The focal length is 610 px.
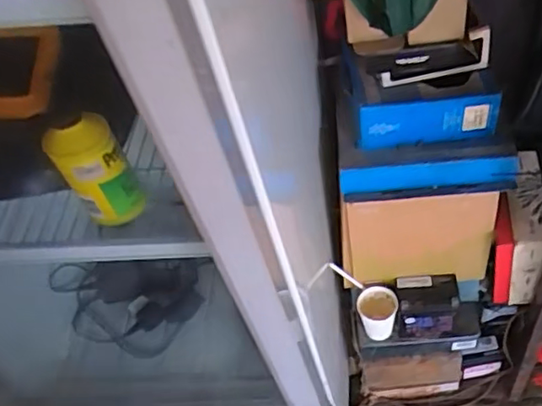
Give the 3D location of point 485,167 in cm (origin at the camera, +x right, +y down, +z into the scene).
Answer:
(31.8, -5.4, 87.5)

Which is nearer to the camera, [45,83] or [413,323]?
[45,83]

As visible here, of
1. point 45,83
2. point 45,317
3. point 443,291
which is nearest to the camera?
point 45,83

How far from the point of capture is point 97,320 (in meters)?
1.172

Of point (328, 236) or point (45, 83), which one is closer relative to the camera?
point (45, 83)

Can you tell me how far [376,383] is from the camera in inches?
47.32

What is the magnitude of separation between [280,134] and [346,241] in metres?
0.211

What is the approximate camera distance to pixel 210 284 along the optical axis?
112.7 centimetres

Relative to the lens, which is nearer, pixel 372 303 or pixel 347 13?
pixel 347 13

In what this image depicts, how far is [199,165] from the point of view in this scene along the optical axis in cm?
52.0

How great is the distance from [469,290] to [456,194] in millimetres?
272

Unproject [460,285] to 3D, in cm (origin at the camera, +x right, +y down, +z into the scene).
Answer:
(35.3, 15.3, 109.9)

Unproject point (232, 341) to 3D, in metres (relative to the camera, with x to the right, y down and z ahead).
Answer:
(-0.066, 0.250, 1.120)

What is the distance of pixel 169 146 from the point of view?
19.86 inches

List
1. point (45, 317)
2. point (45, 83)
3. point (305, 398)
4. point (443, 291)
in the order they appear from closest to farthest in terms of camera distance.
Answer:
point (45, 83) < point (305, 398) < point (443, 291) < point (45, 317)

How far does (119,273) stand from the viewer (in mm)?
1142

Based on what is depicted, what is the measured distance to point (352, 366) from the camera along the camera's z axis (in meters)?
1.306

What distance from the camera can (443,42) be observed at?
79.9 centimetres

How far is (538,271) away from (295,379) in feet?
1.471

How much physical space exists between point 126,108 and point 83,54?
73 millimetres

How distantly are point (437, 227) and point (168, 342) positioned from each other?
0.520 m

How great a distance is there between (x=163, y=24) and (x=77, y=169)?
370 millimetres

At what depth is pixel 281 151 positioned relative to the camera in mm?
1070
